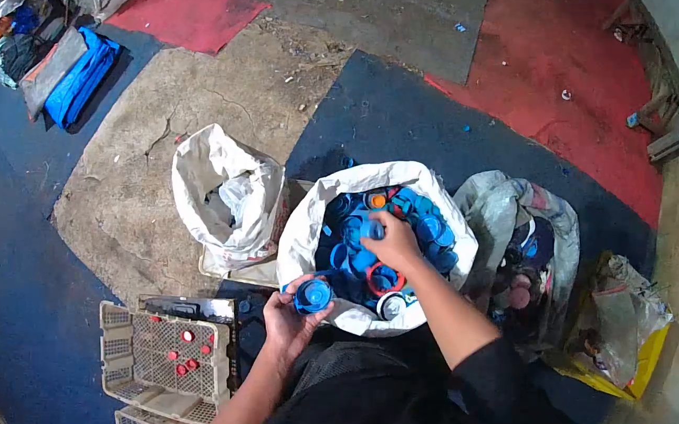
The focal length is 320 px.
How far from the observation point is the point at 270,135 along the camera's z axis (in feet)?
5.153

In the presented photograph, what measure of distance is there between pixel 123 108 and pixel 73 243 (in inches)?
35.38

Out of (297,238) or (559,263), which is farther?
(559,263)

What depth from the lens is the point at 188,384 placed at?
0.944 meters

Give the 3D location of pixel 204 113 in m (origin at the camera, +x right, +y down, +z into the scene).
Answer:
(-0.753, -0.551, 1.634)

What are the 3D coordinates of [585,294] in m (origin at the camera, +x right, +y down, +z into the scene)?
(0.866, 0.298, 0.863)

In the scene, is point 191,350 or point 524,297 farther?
point 191,350

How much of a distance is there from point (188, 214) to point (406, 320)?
0.559 metres

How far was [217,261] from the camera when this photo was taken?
43.69 inches

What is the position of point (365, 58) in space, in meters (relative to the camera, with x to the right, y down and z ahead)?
(0.153, -0.880, 1.699)

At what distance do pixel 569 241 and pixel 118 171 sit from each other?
214.1 cm

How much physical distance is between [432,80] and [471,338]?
1595 millimetres

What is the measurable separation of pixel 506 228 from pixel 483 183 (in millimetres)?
161

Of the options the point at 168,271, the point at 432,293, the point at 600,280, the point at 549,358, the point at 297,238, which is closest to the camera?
the point at 432,293

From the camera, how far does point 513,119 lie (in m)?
1.627

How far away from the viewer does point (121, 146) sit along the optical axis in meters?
1.578

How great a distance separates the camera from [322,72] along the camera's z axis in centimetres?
165.3

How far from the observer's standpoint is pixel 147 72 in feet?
5.327

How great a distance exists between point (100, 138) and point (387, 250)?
1.929 metres

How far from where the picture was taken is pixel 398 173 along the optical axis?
0.643m

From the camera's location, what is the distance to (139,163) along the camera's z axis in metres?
1.574

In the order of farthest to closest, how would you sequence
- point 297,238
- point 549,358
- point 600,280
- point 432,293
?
point 600,280 > point 549,358 > point 297,238 > point 432,293

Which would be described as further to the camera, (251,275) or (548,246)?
(251,275)
